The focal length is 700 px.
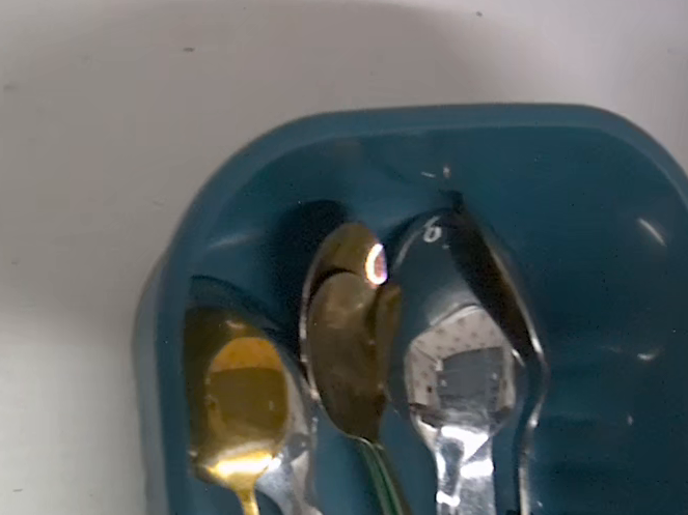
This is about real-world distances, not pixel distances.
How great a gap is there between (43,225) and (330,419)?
0.338ft

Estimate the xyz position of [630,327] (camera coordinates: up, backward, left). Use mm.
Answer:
(-21, -239, -81)

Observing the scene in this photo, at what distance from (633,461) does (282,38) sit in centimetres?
16.7

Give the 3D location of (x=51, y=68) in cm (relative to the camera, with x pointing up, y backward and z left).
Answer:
(5.2, -19.6, 8.6)

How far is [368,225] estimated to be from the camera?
233mm

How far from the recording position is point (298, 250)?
22.5 centimetres

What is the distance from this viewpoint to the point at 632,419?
0.790ft

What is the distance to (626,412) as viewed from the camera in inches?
9.53

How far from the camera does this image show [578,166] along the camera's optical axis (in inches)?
8.64

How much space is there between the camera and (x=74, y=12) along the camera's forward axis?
20.2 cm

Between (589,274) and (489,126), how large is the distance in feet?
0.239

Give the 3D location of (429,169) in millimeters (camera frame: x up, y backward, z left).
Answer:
(22, -214, -21)

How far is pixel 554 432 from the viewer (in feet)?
0.849

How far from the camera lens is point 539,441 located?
0.865 feet

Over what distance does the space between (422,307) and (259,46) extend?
3.72 inches

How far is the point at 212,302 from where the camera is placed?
8.10 inches
